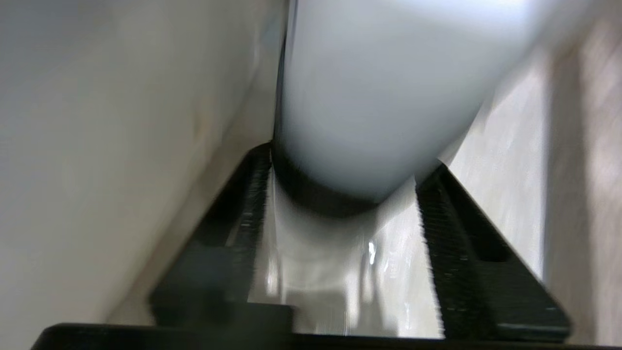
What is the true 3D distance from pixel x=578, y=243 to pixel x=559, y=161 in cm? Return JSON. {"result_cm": 9.2}
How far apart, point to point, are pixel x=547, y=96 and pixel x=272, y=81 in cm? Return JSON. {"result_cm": 29.8}
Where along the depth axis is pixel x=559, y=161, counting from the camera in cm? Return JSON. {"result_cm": 29.7}
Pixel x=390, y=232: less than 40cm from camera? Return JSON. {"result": true}
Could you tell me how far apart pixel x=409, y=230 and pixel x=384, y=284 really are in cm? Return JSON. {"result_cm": 5.3}
